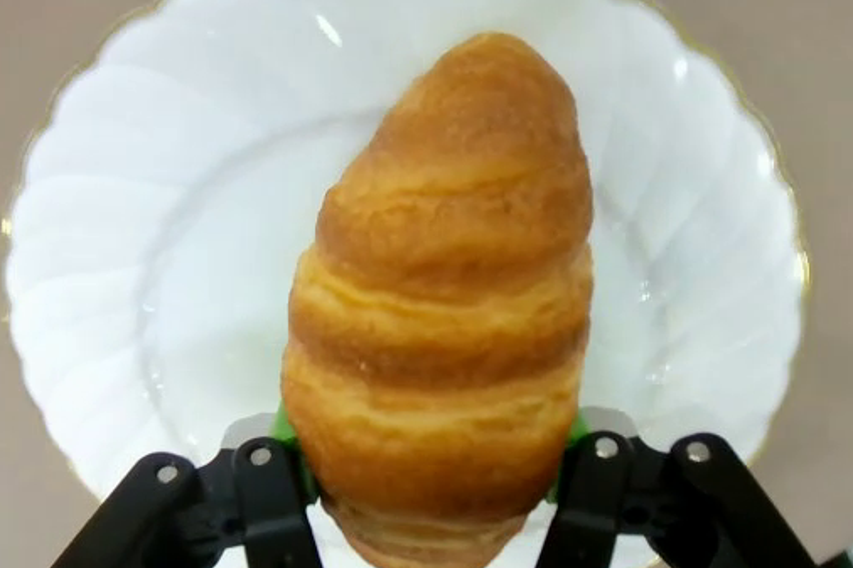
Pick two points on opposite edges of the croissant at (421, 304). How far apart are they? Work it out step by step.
Real size ≈ 5.4 cm
Edges: (290, 291), (588, 321)
Apparent size = √((588 - 290)² + (321 - 291)²) = 300 px
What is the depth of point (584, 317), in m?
0.103
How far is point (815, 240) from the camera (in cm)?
14.2
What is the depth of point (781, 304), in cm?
13.4
